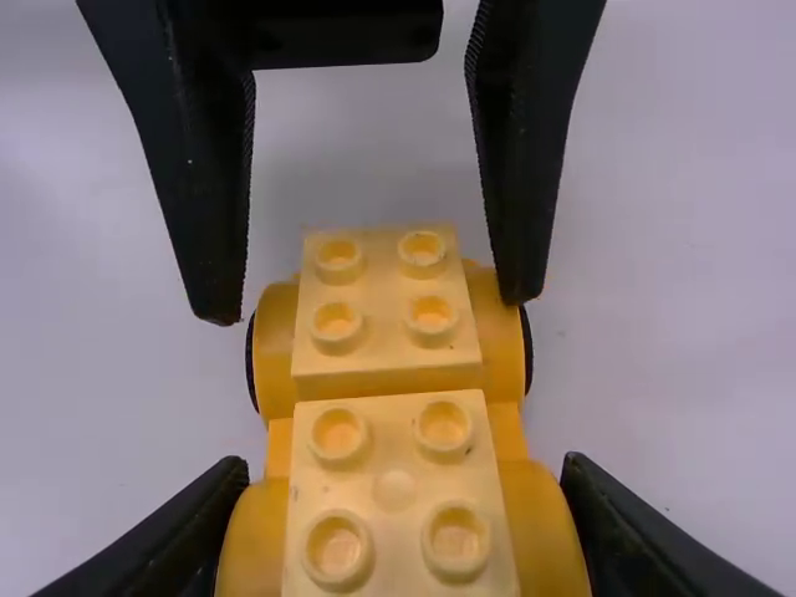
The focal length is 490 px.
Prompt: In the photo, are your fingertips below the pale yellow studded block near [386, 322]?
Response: yes

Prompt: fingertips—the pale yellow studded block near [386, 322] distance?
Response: 0.033 m

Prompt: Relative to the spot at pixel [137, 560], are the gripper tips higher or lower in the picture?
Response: higher

